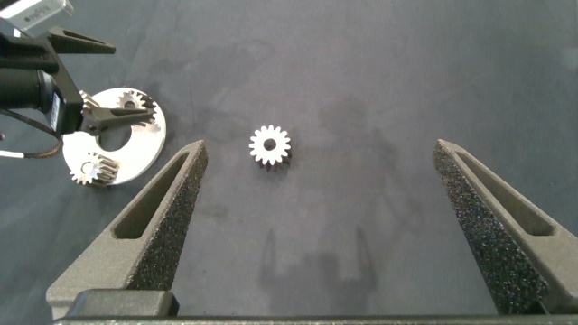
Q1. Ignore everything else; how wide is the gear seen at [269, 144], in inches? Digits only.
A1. 1.7

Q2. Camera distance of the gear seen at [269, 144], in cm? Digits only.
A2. 36.2

